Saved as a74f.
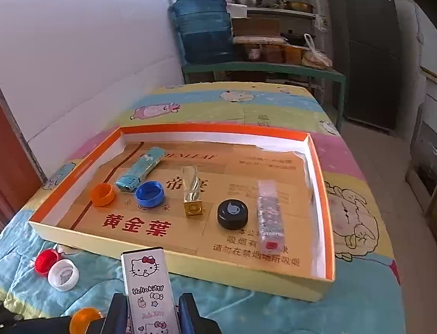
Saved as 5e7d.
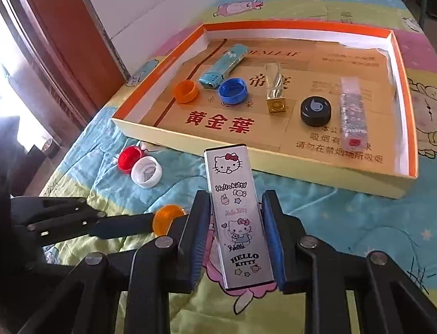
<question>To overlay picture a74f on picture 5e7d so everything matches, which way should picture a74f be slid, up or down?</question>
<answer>up</answer>
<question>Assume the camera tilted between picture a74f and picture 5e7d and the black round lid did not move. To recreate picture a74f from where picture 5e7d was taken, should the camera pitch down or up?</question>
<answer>up</answer>
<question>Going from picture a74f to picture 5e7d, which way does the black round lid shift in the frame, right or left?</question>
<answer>right</answer>
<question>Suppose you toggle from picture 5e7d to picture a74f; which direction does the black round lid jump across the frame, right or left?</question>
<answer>left</answer>
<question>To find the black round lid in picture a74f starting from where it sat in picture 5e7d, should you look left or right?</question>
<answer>left</answer>
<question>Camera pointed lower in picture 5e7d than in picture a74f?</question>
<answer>yes</answer>
